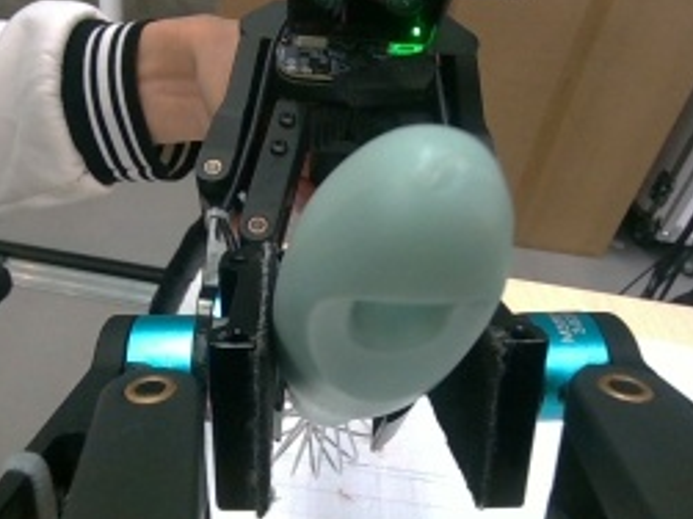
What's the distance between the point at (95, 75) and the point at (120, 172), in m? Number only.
0.052
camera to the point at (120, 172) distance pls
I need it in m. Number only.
0.314
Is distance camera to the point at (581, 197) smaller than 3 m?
Yes.
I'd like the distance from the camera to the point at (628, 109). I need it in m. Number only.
1.891
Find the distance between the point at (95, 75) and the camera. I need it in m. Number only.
0.286
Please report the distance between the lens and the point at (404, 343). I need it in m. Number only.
0.079
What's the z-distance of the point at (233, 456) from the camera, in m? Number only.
0.083
